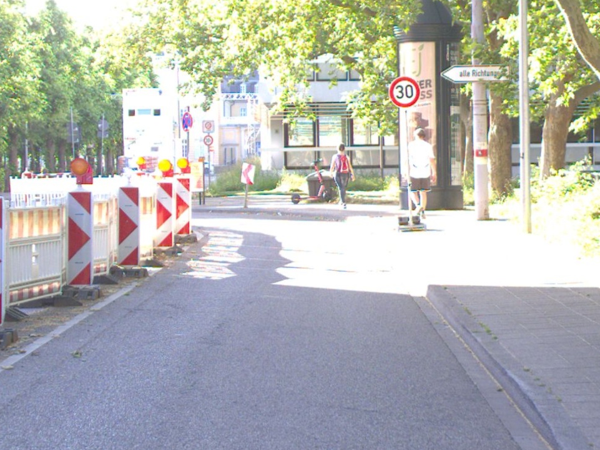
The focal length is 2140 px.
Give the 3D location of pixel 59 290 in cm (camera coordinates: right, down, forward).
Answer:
(-239, 65, 2139)

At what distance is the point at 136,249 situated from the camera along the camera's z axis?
27544 millimetres

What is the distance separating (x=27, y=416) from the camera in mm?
12930

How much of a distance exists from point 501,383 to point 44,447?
435 centimetres

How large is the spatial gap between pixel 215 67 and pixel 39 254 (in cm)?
5064

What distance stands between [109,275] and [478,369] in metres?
8.21

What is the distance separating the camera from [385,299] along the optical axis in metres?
24.2

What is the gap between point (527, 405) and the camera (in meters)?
13.5

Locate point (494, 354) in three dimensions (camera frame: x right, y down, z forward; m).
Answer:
(1.52, 1.01, 16.74)

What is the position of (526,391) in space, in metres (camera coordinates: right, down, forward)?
(1.45, 1.06, 13.74)

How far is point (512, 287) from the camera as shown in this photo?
939 inches

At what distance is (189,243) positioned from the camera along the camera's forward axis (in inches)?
1324

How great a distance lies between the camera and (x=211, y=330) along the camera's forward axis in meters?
19.6

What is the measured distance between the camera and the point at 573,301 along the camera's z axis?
68.6ft

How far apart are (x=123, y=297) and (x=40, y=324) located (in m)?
3.81

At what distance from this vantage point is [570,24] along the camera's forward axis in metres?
39.4
